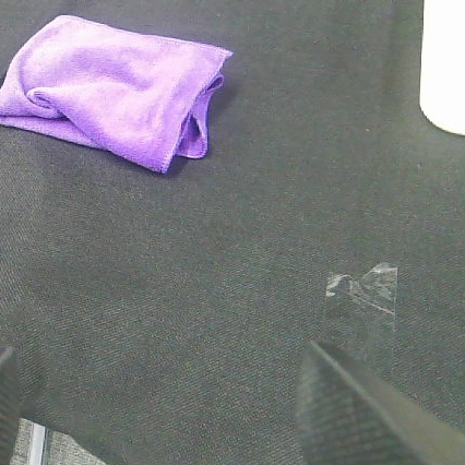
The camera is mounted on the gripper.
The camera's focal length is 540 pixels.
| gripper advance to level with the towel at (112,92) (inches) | 15.1 |
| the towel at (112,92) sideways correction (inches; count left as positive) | 1.1 |
